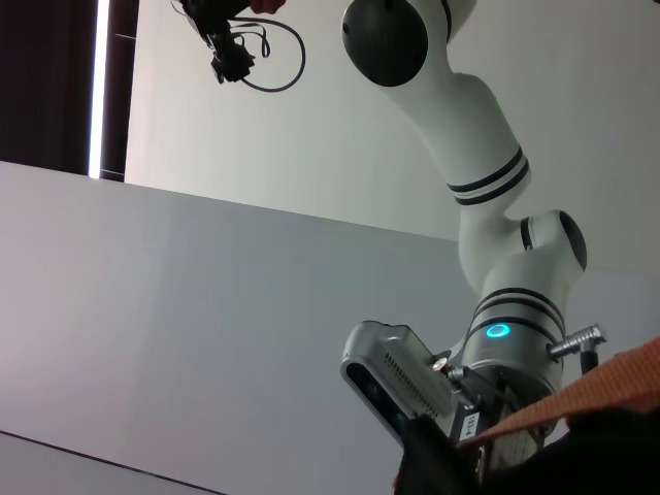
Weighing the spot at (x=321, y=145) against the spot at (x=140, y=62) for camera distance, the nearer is the spot at (x=321, y=145).
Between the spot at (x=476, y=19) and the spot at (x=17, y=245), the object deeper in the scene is the spot at (x=476, y=19).
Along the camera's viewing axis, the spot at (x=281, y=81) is 2.05 m out.
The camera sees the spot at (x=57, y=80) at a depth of 3.12 m.
